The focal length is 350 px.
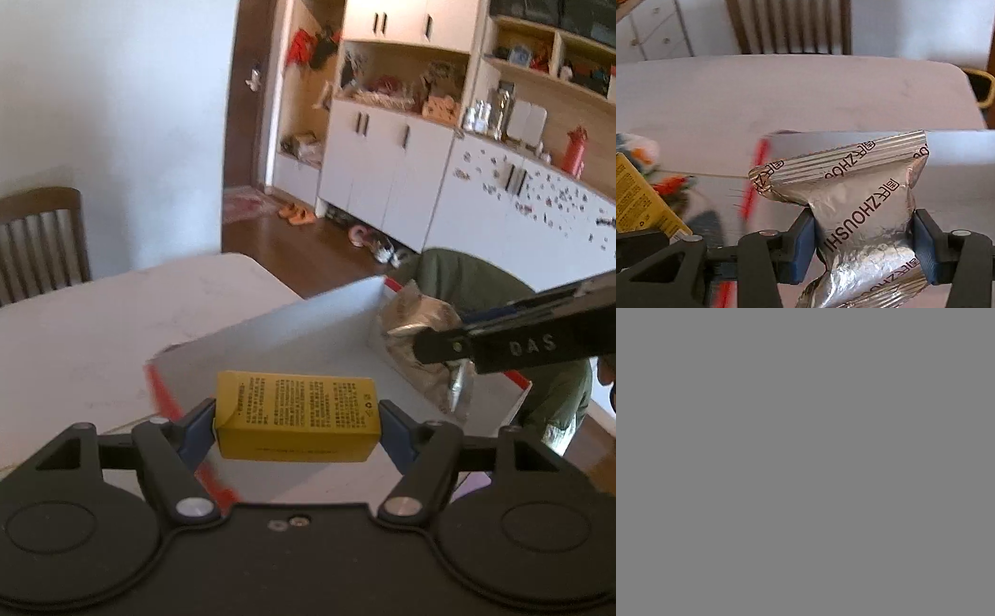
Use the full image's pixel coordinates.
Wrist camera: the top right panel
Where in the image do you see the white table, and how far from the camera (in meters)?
(729, 92), 0.598 meters

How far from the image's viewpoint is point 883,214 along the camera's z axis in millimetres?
136

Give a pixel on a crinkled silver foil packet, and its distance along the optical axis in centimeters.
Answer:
[854, 199], 13.9 centimeters

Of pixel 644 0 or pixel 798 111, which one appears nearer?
pixel 798 111

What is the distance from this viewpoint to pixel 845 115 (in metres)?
0.51

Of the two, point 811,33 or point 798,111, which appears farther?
point 811,33

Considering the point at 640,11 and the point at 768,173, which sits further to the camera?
the point at 640,11

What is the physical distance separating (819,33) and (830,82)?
72.3 cm

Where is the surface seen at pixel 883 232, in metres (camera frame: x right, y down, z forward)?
(0.030, 0.032, 0.133)

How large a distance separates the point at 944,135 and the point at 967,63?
118.0 cm

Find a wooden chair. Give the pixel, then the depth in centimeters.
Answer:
(788, 9), 118.8 centimeters

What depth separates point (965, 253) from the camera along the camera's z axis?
0.08 m

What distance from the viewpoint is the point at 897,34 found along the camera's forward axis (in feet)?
4.18

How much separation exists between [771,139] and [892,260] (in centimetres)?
22.9

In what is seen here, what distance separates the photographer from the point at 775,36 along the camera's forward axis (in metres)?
1.26

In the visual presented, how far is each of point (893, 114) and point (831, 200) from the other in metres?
0.39

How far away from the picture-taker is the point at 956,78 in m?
0.54

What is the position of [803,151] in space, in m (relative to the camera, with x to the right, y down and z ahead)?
(-0.002, -0.003, 0.346)

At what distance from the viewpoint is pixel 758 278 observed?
75 mm

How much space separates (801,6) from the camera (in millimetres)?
1169
